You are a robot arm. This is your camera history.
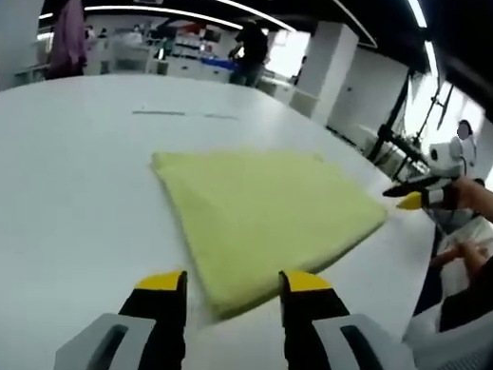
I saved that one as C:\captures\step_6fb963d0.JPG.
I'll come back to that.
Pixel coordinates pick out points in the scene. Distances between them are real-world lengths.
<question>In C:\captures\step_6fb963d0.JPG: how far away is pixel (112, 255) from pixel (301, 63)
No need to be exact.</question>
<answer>5.43 m</answer>
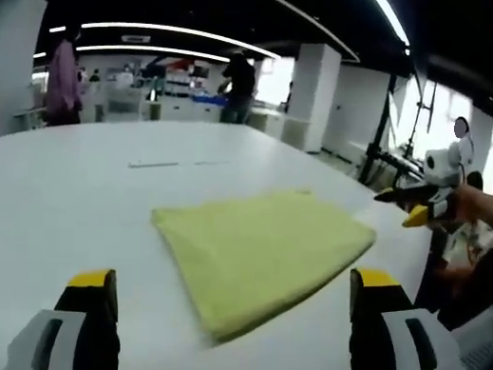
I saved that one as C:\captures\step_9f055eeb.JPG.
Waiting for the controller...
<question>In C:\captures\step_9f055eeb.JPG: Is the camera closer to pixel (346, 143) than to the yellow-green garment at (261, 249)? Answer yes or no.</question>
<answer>no</answer>
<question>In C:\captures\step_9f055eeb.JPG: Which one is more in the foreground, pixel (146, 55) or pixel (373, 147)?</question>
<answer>pixel (373, 147)</answer>
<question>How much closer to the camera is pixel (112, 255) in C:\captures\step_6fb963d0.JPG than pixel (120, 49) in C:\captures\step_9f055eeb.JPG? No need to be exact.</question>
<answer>4.09 m</answer>
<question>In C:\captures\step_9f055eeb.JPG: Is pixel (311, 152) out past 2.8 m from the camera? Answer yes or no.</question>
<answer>yes</answer>
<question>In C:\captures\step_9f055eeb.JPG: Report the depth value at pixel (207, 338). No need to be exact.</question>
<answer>0.15 m</answer>
